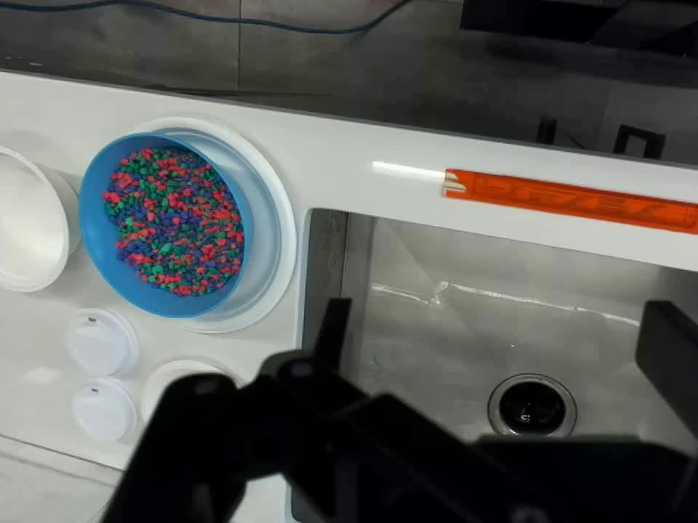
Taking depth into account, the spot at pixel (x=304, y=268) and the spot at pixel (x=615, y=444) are 0.489 metres apart.
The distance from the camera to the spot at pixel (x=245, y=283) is 0.538 metres.
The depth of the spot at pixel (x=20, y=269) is 0.635 metres.
